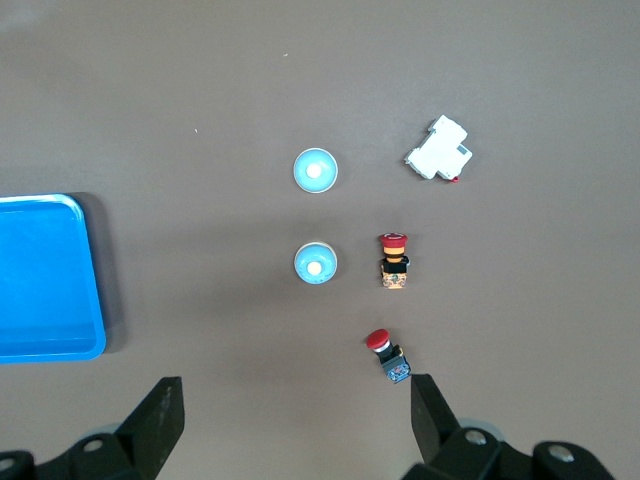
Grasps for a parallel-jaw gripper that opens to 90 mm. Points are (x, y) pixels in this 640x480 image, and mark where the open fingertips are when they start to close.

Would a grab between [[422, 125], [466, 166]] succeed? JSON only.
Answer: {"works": true}

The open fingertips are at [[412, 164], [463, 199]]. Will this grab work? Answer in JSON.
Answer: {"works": false, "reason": "finger_hits_object"}

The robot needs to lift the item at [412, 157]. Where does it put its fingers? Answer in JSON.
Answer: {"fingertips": [[416, 135], [463, 173]]}

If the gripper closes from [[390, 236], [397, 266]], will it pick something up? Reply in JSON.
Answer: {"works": false, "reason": "too_narrow"}

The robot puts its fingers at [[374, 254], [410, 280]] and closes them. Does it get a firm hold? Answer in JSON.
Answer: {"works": true}

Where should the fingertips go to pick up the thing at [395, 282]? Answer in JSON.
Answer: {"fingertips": [[374, 260], [413, 258]]}

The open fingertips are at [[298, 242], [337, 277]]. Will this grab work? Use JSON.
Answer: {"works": true}

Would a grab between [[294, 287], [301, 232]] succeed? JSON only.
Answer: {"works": false, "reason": "slips"}

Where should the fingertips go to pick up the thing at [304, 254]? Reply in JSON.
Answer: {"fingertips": [[290, 253], [342, 268]]}

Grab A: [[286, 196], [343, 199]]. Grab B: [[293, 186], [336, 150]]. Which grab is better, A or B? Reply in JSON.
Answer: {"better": "B", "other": "slips"}

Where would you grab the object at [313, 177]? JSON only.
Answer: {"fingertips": [[312, 142], [319, 198]]}

